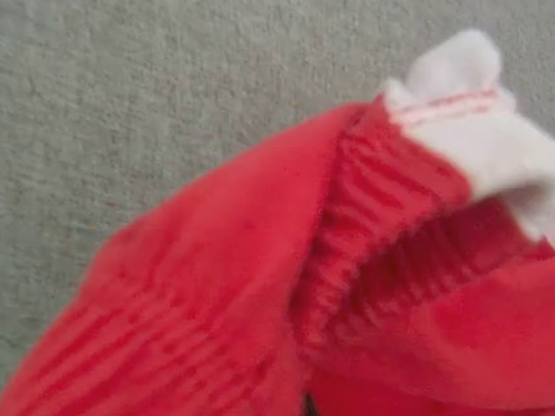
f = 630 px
### Camera-to-pixel <150, 97> range?
13.6 cm.

### Could you tell me how far apart pixel <59, 67> and pixel <169, 154> really are?
2.7 cm.

### Is pixel <99, 201> located more distant from the camera compared to pixel <253, 8>?
Nope.

### How far off is pixel <41, 270> from whoever took this picture?
11.4 cm.

